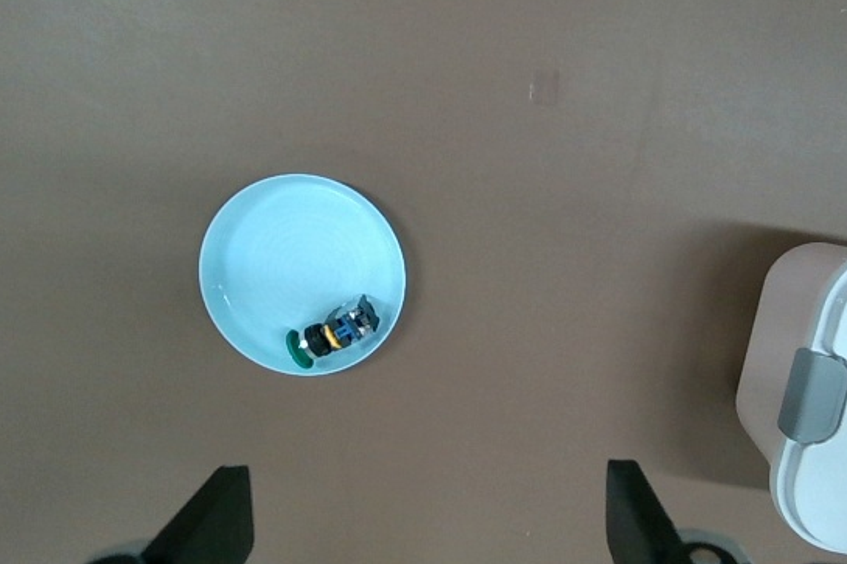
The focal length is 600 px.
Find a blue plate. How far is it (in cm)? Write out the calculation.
Location: (299, 244)
Edge pixels: (199, 275), (404, 275)
Apparent span = 404 - 199 = 205 px
Actual span ~ 18.7 cm
Depth = focal length * actual span / apparent span = 600 * 18.7 / 205 = 54.7 cm
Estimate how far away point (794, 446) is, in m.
0.425
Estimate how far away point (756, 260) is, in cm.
55.5
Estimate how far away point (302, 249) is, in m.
0.553
